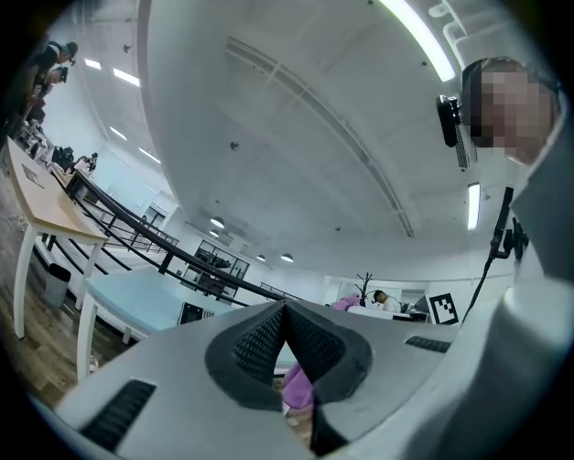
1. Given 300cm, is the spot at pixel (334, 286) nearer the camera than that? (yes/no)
no
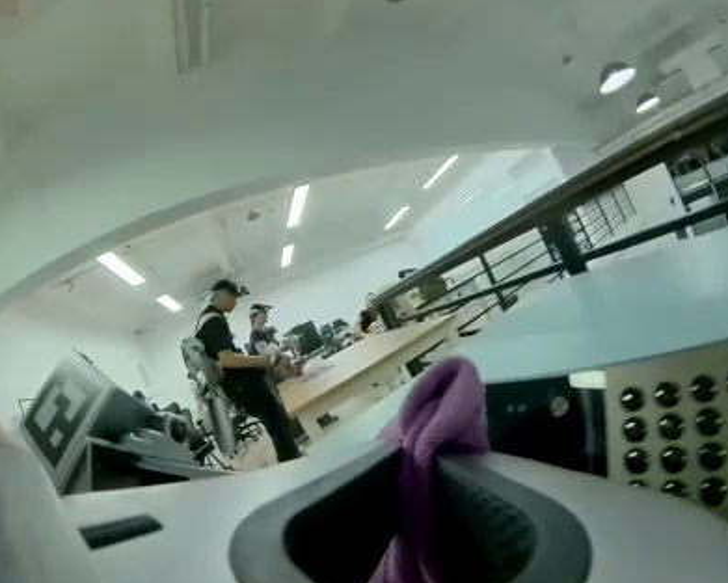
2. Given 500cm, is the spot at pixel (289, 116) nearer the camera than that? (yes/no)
yes
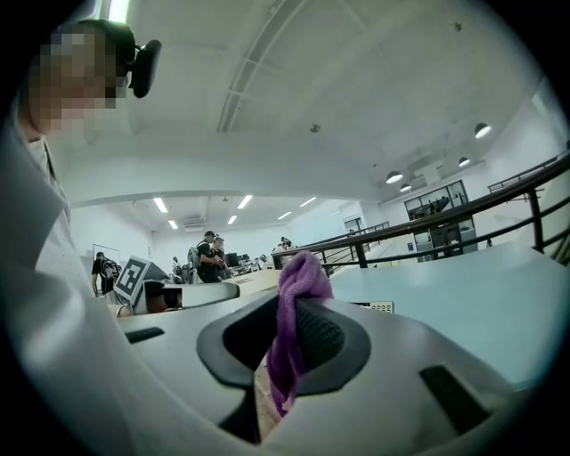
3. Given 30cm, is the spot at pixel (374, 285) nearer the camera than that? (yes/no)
no
